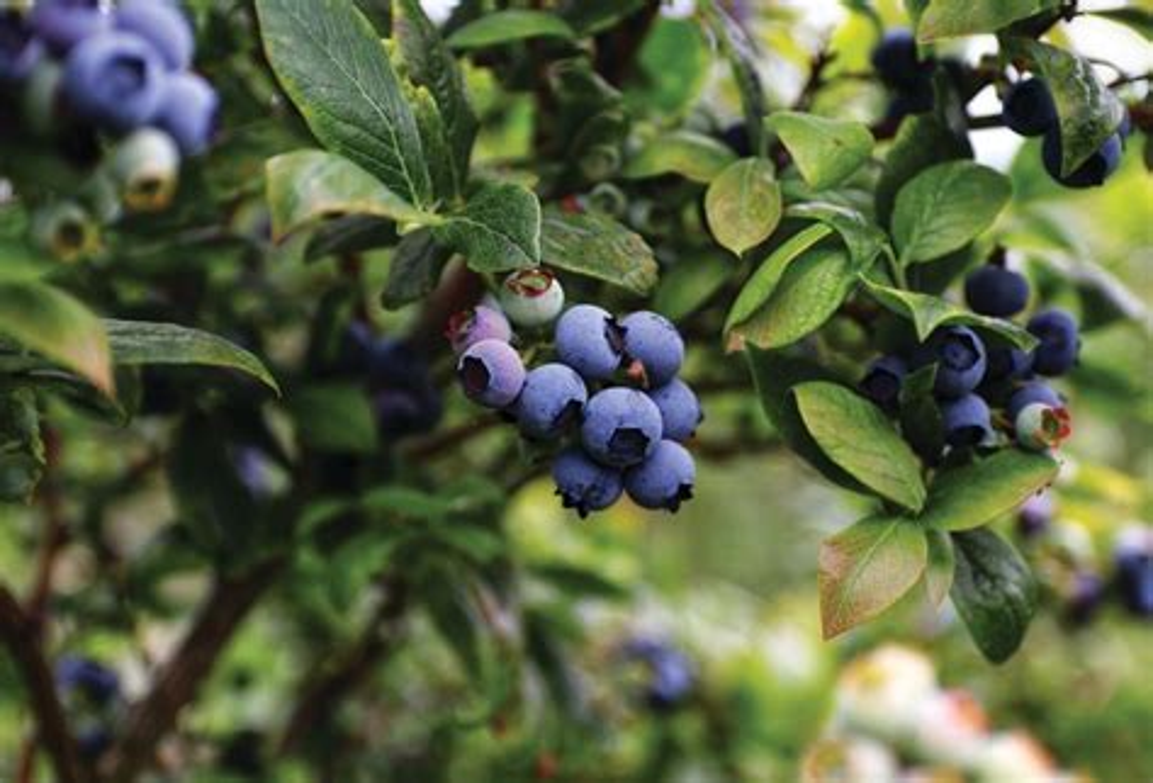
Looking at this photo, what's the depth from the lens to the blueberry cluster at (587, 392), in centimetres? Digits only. 41
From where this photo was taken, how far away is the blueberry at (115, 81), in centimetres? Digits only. 34
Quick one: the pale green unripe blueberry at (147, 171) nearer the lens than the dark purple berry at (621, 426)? Yes
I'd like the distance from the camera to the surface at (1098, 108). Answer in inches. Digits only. 17
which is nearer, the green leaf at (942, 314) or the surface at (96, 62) surface at (96, 62)
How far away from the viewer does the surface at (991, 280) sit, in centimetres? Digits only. 47
